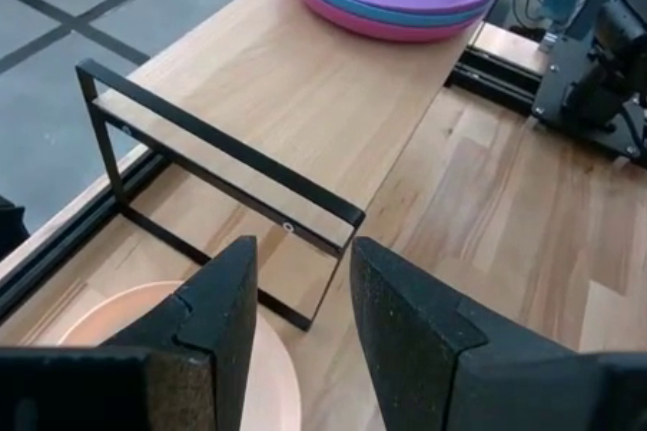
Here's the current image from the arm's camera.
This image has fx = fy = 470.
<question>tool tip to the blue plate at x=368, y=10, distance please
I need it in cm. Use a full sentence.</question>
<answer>From the fingertips, the distance to the blue plate at x=368, y=10 comes to 30.5 centimeters.</answer>
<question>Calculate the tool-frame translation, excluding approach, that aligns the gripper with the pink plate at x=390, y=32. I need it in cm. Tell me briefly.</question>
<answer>Go 8.8 centimeters to the right and 3.8 centimeters up.</answer>
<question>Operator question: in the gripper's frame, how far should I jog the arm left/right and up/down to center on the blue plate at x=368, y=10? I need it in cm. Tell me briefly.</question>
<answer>Go 6.8 centimeters to the right and 5.4 centimeters up.</answer>
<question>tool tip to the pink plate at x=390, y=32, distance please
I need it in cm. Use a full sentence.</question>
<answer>From the fingertips, the distance to the pink plate at x=390, y=32 comes to 31.3 centimeters.</answer>
